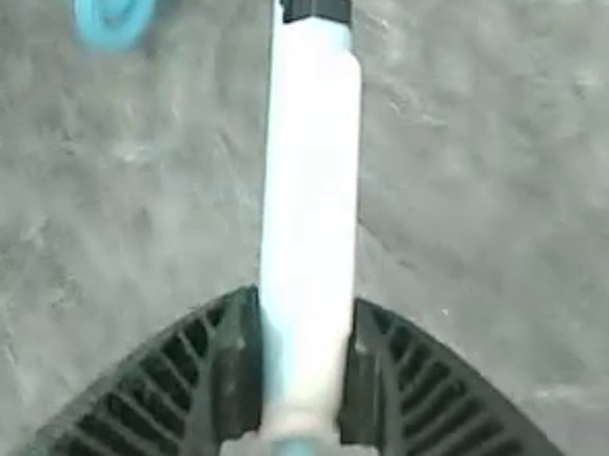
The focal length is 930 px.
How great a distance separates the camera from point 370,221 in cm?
25.4

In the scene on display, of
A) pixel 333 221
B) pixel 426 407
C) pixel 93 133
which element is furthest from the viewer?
pixel 93 133

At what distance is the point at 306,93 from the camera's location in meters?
0.14

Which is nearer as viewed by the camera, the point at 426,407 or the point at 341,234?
the point at 426,407

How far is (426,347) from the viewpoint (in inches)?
4.83

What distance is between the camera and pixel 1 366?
0.25 metres

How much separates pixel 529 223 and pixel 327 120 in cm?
13.4

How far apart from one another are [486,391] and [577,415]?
0.16 m

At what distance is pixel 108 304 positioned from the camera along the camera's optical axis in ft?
0.82

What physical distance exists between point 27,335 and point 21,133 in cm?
5.3

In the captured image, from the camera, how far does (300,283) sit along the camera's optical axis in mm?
134

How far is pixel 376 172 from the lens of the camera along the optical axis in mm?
253

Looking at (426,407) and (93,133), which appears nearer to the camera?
(426,407)

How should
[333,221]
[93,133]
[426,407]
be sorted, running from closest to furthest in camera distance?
[426,407] < [333,221] < [93,133]

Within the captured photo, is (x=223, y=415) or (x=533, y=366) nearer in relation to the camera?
(x=223, y=415)

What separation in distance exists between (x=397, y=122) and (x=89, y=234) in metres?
0.09

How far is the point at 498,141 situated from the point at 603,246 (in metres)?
0.04

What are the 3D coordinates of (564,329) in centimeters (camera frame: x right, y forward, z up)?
(7.3, 25.9, -2.8)

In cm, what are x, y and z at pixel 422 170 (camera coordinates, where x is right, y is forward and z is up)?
(3.2, 25.4, 1.6)

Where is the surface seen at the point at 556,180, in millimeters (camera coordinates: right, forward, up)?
(71, 257, 13)

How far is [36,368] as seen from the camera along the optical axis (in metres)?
0.25

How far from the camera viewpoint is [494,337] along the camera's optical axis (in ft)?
0.84

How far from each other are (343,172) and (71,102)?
0.429ft
